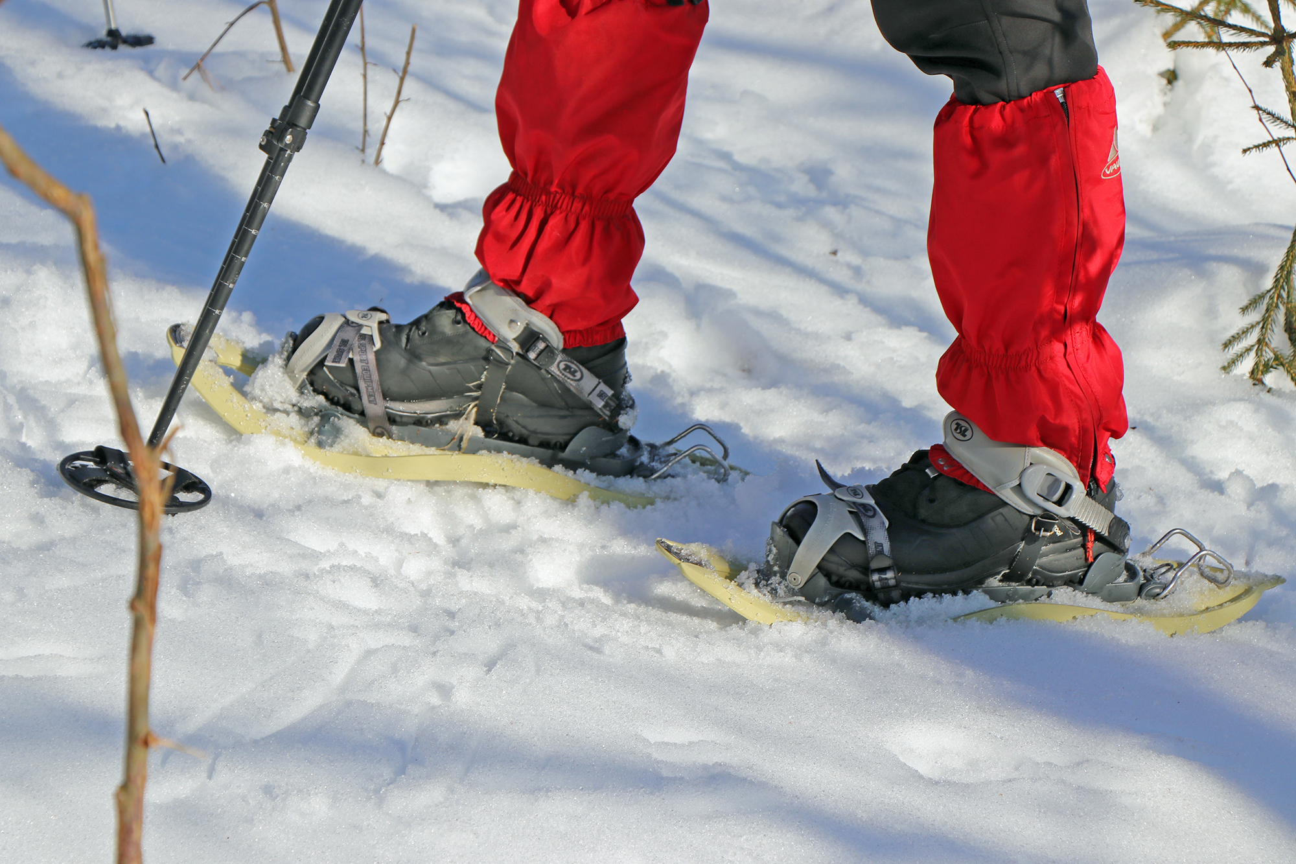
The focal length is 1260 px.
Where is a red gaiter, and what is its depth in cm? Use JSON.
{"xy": [1031, 268], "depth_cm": 101.9}
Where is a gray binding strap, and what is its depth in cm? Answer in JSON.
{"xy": [1026, 476], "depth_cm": 108.4}
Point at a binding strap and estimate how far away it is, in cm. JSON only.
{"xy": [531, 345], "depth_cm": 126.3}
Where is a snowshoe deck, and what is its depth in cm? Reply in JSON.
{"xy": [771, 612], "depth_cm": 107.5}
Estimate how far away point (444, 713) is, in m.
0.884
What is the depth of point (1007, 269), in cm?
102.8
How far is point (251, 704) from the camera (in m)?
0.865
